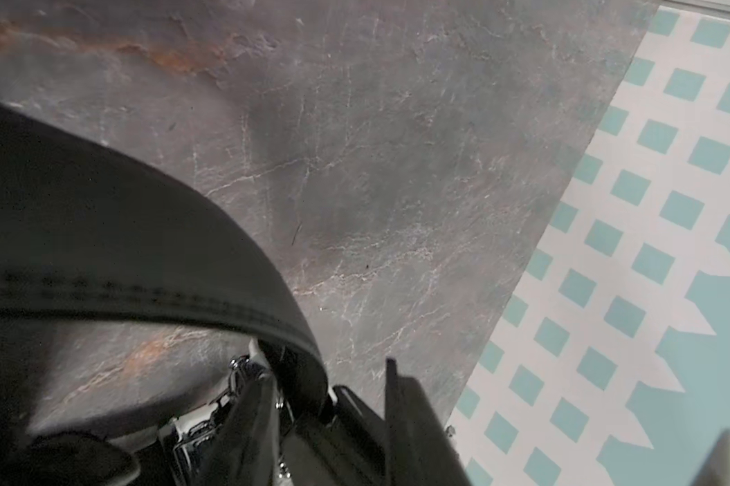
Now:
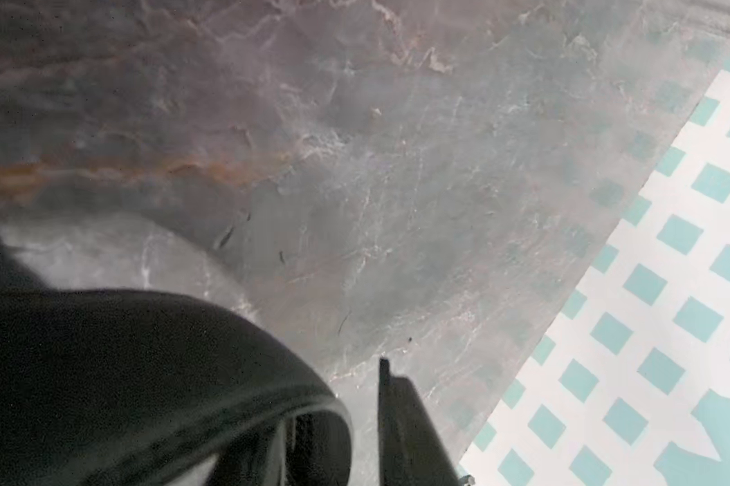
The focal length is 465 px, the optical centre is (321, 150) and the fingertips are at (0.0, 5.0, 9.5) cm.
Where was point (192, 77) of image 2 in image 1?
out of view
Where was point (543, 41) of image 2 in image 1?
out of view
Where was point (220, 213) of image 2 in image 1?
[165, 97]
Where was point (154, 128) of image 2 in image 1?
[101, 7]
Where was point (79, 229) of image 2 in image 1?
[45, 91]
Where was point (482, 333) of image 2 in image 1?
[444, 276]
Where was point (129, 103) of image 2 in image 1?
out of view
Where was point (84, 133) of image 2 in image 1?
[43, 2]
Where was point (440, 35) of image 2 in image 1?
out of view
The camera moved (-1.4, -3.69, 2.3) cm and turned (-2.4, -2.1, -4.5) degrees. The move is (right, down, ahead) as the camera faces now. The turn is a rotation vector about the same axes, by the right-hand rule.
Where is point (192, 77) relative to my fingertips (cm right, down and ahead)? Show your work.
Same point in image 1: out of view, so can't triangulate
Estimated depth: about 8.9 cm
Right of the camera = (x - centre x) * depth / focal length = (192 - 321) * 8.9 / 465 = -2.5 cm
Down from the camera = (y - centre y) * depth / focal length = (77 - 150) * 8.9 / 465 = -1.4 cm
From the fingertips = (right, down, depth) - fingertips = (-2.5, -1.4, 8.9) - (0.0, 5.0, 9.5) = (-2.5, -6.4, -0.6) cm
Is that point where the fingertips would close? no
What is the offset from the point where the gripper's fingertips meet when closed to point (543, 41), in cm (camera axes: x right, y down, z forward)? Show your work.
Same point in image 1: out of view, so can't triangulate
Estimated depth: about 17.5 cm
Right of the camera: about 8.4 cm
Down from the camera: about -3.8 cm
From the fingertips = (right, down, depth) - fingertips = (8.4, -3.8, 17.5) - (0.0, 5.0, 9.5) = (8.4, -8.8, 8.0) cm
Is that point where the fingertips would close? no
